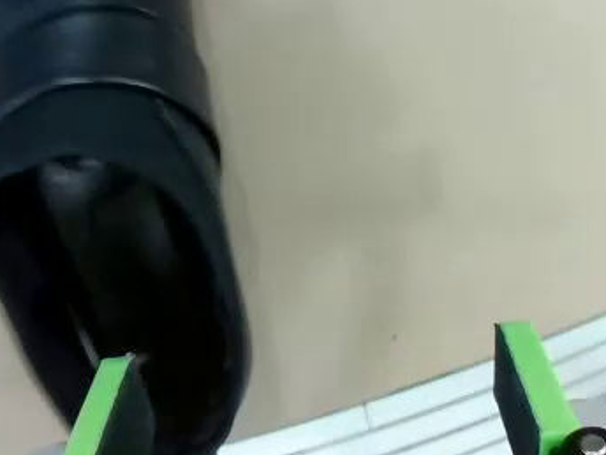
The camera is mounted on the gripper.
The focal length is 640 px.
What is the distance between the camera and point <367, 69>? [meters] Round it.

0.25 metres

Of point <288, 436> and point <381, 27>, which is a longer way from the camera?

point <288, 436>

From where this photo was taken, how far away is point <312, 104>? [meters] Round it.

0.25 metres

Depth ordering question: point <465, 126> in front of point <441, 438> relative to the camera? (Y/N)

Y

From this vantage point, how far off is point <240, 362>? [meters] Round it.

0.18 metres

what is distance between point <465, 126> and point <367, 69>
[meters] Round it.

0.05 metres

